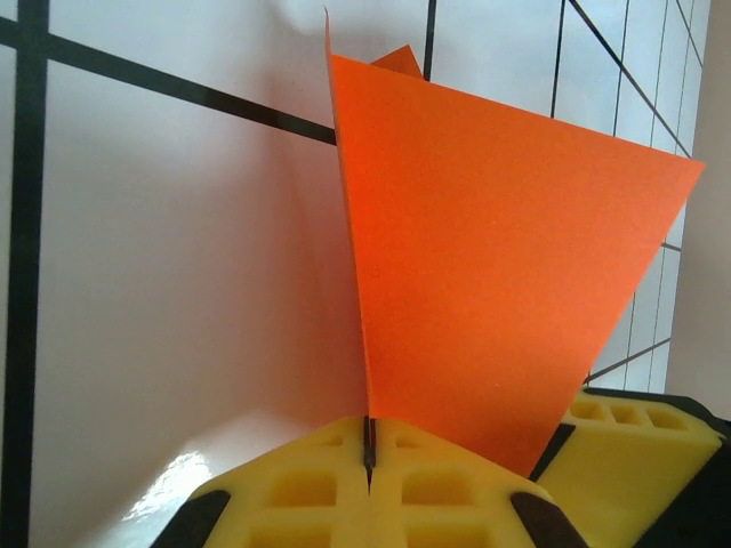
The estimated depth of the paper plane at pixel (491, 263) from the camera is 9.5 cm.
The surface at (221, 469) sits 10.0 cm from the camera.
The surface at (121, 35) appears at a camera distance of 7.8 cm.
The direct distance between the paper plane at pixel (491, 263) and the surface at (62, 295) works out to 8.0 cm.
Of the surface at (29, 227) and the surface at (516, 89), the lower depth value goes to the surface at (29, 227).
The straight-line distance between the surface at (121, 35) and the surface at (103, 183) is 2.6 cm.
